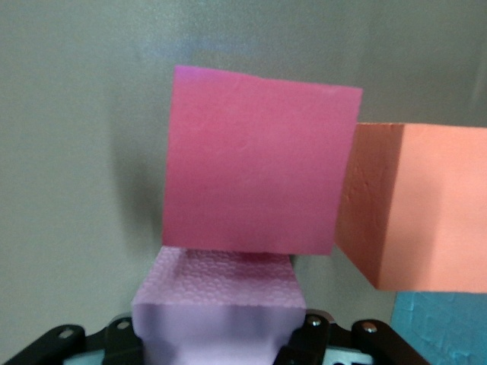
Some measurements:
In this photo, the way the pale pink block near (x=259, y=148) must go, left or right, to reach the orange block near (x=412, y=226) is right.
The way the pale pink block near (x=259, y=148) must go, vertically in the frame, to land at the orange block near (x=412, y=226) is down.
